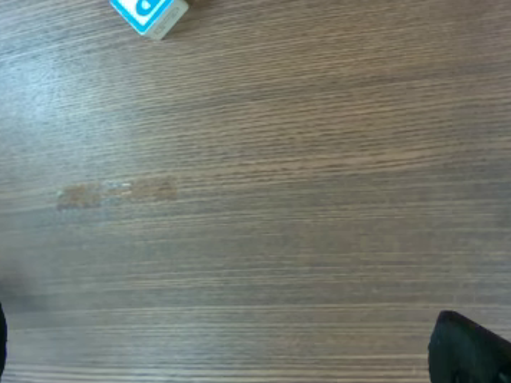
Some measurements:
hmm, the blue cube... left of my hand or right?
left
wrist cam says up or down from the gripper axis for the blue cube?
up
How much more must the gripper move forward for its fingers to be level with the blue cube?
20.7 cm
